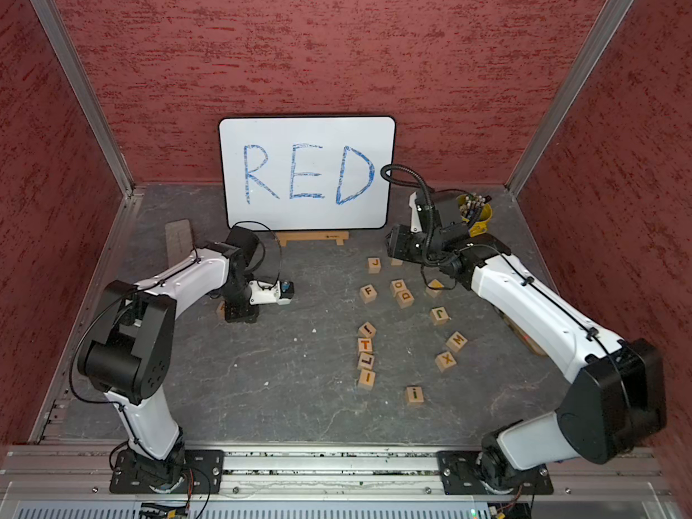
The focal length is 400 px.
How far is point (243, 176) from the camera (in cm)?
99.1
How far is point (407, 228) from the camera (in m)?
0.763
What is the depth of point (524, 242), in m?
1.121
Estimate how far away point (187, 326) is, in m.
0.947
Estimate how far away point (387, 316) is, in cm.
96.6
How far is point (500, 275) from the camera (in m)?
0.553
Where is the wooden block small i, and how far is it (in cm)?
(414, 394), 82.3 cm
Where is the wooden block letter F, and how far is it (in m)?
(369, 294), 0.967 m
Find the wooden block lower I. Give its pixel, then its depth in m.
(368, 376), 0.843 m
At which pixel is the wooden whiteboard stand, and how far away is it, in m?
(284, 237), 1.046 m
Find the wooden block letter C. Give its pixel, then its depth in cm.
(438, 316), 93.2 cm
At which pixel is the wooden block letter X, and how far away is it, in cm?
(443, 361), 86.7 cm
